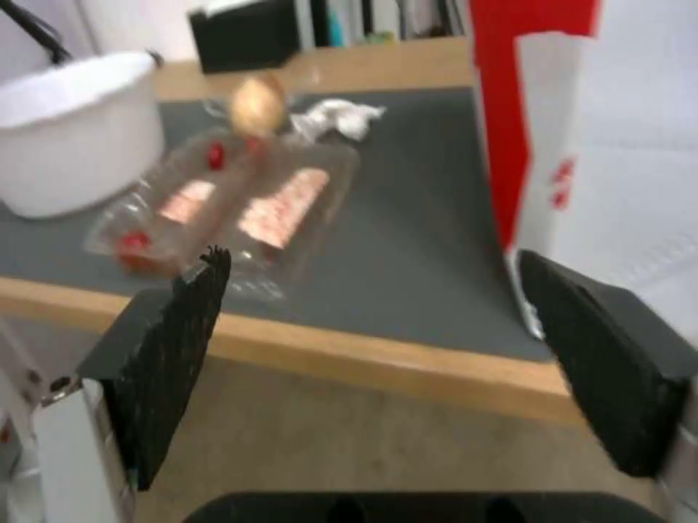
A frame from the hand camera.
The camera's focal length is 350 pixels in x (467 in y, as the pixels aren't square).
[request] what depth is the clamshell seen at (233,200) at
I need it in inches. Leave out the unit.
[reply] 14.4
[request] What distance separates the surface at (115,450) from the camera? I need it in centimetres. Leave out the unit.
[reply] 7.0
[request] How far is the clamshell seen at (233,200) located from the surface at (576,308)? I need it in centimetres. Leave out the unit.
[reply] 33.1
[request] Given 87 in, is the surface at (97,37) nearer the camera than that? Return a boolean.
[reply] True
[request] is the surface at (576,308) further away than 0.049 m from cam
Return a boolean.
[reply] True
